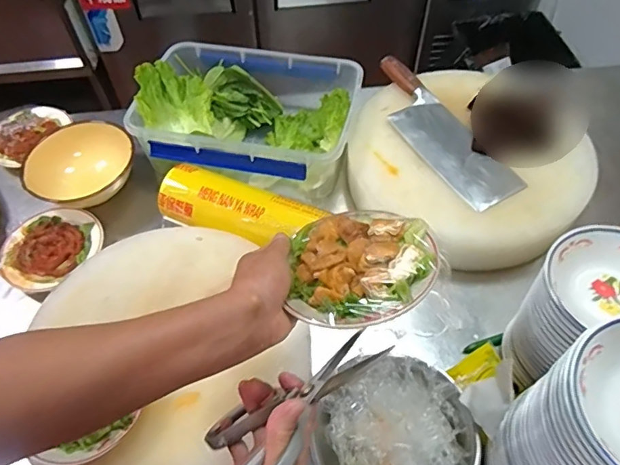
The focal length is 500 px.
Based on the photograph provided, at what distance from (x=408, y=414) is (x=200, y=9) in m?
1.26

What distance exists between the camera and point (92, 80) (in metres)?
1.46

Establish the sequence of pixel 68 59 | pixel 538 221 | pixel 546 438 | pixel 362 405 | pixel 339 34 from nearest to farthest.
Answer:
pixel 546 438, pixel 362 405, pixel 538 221, pixel 68 59, pixel 339 34

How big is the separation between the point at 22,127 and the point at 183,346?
65.6 cm

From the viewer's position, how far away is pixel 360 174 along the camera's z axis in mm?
735

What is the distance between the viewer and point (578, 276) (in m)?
0.50

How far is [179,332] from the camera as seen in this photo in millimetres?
370

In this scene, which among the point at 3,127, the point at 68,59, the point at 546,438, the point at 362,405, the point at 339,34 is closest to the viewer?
the point at 546,438

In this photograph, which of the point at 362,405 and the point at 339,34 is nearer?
the point at 362,405

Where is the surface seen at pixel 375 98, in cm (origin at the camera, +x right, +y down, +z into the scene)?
(10.8, -22.1, 82.6)

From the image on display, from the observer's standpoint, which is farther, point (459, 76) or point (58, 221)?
point (459, 76)

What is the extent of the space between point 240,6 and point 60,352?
1.29m

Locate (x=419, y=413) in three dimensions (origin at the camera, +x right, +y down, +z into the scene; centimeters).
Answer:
(12.0, 19.9, 55.2)

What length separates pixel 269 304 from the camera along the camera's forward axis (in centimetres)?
40.0

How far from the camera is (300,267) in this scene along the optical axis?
0.46 m

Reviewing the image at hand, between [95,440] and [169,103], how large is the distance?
1.679 feet

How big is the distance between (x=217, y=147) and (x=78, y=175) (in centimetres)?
22.7

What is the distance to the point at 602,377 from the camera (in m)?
0.37

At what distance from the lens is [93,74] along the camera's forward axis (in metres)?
1.45

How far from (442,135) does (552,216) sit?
0.20m

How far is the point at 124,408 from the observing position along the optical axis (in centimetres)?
35.1

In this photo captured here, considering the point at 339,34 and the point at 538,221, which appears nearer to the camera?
the point at 538,221

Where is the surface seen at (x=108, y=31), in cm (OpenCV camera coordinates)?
(-55.8, -55.8, 136.2)
